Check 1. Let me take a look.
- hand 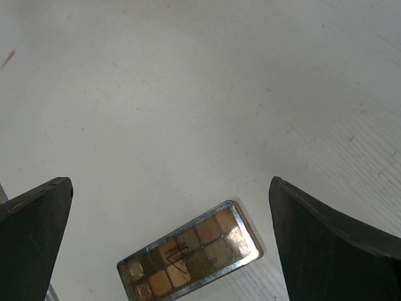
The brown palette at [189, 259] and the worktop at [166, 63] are 18.7 cm apart.
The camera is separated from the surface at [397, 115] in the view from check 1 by 25.8 cm.
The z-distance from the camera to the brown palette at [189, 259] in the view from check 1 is 30.1 cm.
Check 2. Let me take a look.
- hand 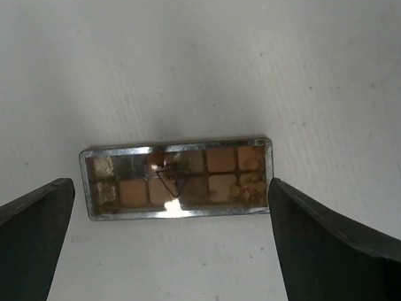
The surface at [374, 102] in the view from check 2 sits 22.1 cm from the camera.
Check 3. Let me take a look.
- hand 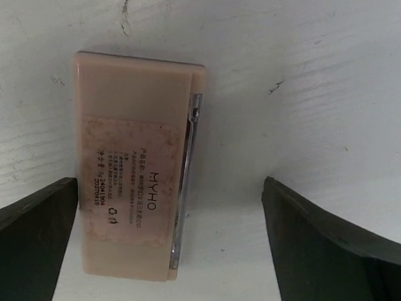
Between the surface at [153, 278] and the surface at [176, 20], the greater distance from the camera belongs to the surface at [153, 278].
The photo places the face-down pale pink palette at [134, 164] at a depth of 13.3 cm.
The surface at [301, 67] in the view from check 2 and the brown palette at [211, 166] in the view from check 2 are 8.5 cm apart.
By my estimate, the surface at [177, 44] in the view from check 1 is 34.2 cm from the camera.
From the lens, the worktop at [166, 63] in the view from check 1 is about 34.4 cm away.
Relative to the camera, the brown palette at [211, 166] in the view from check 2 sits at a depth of 23.3 cm.
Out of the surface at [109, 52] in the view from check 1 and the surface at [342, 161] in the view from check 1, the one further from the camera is the surface at [109, 52] in the view from check 1.
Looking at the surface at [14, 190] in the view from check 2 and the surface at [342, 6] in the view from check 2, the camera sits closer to the surface at [342, 6] in the view from check 2.
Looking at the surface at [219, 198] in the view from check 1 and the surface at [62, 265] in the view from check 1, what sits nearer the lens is the surface at [219, 198] in the view from check 1.
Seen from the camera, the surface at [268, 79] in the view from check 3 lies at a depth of 12.7 cm.
